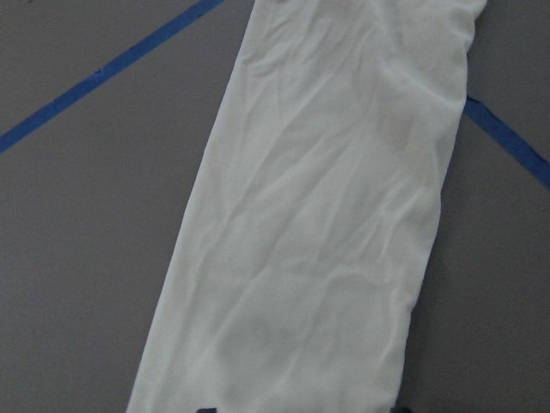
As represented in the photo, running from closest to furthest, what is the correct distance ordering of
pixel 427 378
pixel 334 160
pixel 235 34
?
pixel 427 378 → pixel 334 160 → pixel 235 34

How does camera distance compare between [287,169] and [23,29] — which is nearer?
[287,169]

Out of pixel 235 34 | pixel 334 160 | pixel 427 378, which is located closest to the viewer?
pixel 427 378

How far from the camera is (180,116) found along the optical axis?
210mm

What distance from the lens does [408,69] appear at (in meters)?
0.195

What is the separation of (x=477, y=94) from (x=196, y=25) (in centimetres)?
15.5

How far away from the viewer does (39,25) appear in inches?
9.43

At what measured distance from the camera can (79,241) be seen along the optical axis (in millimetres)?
195

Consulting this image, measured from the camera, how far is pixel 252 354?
16.8 centimetres

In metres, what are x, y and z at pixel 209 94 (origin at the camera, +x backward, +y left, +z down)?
(-0.212, 0.035, -0.061)

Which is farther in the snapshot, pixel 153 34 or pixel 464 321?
pixel 153 34

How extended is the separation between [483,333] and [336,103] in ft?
0.400

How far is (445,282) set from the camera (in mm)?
171

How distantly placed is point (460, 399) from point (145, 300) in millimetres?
139

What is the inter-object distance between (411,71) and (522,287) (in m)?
0.110

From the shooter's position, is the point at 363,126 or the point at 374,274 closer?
the point at 374,274

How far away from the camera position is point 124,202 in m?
0.199

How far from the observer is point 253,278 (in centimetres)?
17.7

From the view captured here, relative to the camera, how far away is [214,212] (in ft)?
0.620

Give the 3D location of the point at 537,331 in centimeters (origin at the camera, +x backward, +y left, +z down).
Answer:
(-16.2, -10.7, 5.0)

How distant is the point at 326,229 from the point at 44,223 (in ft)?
0.461

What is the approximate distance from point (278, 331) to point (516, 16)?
19.9 cm

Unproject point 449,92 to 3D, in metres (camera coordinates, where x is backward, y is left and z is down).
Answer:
(-0.189, -0.082, -0.055)
